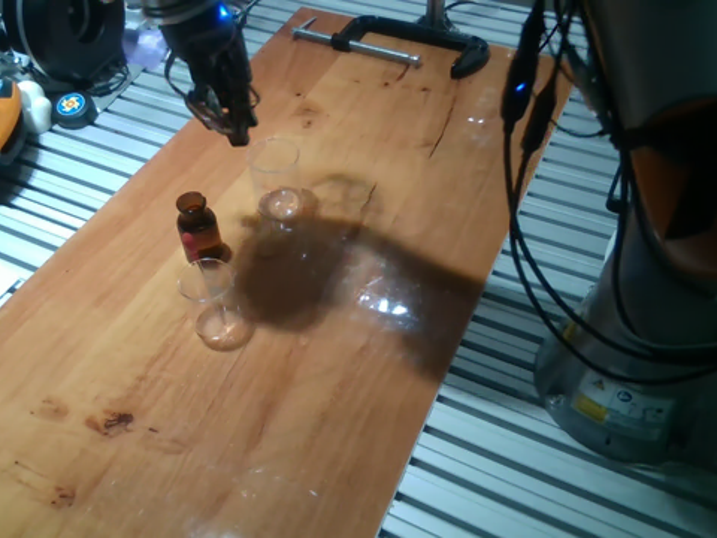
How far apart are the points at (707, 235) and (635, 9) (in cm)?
16.2
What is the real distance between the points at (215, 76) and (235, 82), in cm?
5.5
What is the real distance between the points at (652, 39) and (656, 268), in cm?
17.6
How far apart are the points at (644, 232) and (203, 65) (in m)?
0.47
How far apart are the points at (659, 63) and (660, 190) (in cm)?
8.9
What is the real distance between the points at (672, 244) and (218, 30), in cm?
48.1
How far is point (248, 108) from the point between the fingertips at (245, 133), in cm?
3.0
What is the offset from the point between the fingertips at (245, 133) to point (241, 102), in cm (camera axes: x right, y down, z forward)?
-0.4, -3.6, -1.1
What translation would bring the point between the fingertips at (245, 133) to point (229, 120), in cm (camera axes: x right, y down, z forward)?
-1.2, -0.5, -5.5
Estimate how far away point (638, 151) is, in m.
0.50
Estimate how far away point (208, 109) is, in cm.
73.9
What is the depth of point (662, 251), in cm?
51.4
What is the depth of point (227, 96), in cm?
76.6
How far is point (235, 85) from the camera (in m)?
0.82
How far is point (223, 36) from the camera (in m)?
0.72
